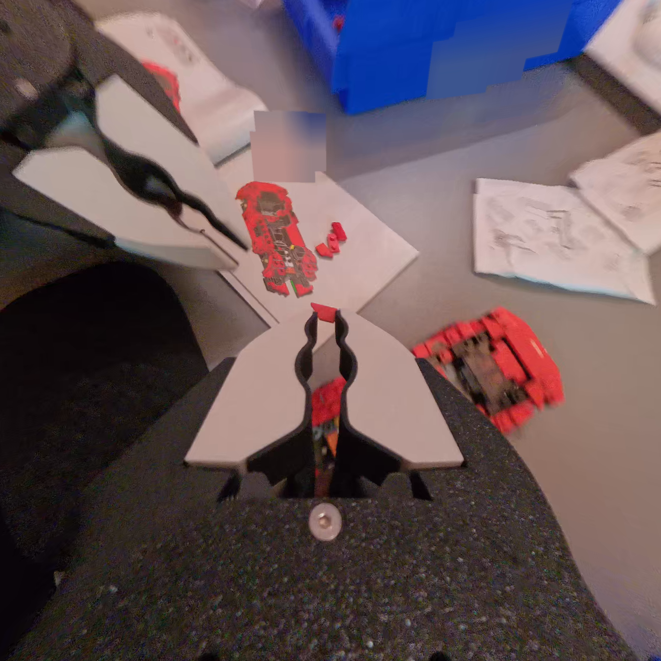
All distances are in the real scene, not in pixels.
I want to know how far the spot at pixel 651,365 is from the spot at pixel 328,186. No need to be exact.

28 cm

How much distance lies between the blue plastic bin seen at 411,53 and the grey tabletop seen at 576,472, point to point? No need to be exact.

34 cm

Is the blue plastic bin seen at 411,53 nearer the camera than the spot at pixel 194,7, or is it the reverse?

the blue plastic bin seen at 411,53

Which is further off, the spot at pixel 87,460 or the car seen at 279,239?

the car seen at 279,239

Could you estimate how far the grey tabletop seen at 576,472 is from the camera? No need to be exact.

18 cm

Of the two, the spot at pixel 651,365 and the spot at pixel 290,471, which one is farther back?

the spot at pixel 651,365

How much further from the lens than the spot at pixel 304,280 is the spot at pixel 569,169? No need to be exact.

4 cm

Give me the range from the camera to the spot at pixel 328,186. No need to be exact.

24 cm

